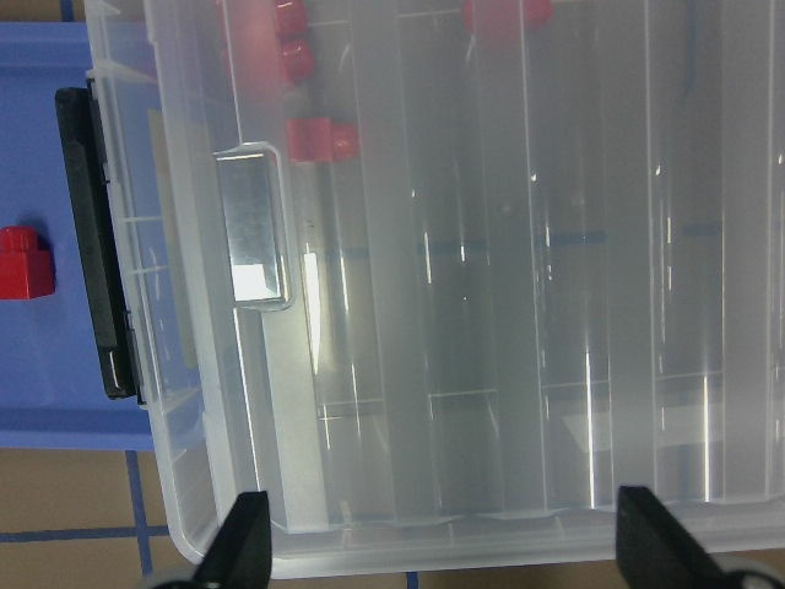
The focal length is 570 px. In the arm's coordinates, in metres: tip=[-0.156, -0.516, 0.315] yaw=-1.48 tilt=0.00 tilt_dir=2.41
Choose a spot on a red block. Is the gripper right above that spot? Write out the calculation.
Red block: pixel (25, 260)
Where the gripper would land: (414, 322)
Gap right in the picture ≈ -0.302 m
Gap up in the picture ≈ 0.058 m
Picture right, in the arm's axes = (cos(yaw), sin(yaw)) = (cos(-1.48), sin(-1.48)) = (0.091, -0.996)
Picture up, in the arm's axes = (-sin(yaw), cos(yaw)) = (0.996, 0.091)
Move = gap right × picture right + gap up × picture up = -0.302 × (0.091, -0.996) + 0.058 × (0.996, 0.091) = (0.030, 0.306) m
Goal = tip + move = (-0.156, -0.516) + (0.030, 0.306) = (-0.126, -0.210) m
Length of the move = √(0.030² + 0.306²) = 0.307 m
Lined up (within 0.02 m)? 0.307 ≥ 0.02, so no
